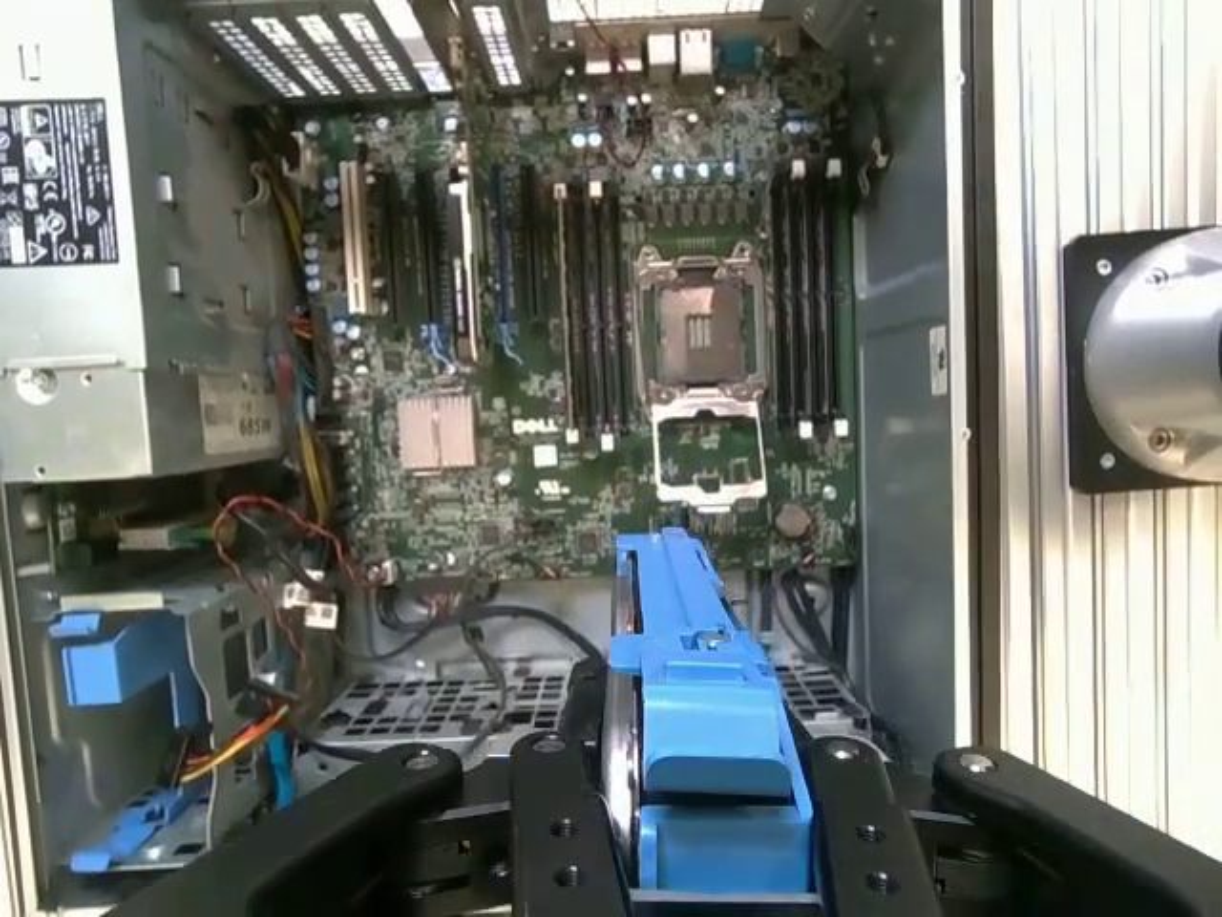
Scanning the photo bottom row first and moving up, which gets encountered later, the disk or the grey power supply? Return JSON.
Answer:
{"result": "the grey power supply"}
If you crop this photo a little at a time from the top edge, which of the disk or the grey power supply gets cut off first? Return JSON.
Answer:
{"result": "the grey power supply"}
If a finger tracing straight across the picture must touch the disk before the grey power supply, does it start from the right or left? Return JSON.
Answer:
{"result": "right"}
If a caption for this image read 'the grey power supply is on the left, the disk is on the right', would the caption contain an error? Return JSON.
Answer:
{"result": "no"}
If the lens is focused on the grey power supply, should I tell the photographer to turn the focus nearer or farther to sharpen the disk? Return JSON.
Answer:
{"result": "nearer"}
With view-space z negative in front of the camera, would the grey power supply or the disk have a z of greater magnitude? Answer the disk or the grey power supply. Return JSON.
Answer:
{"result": "the grey power supply"}
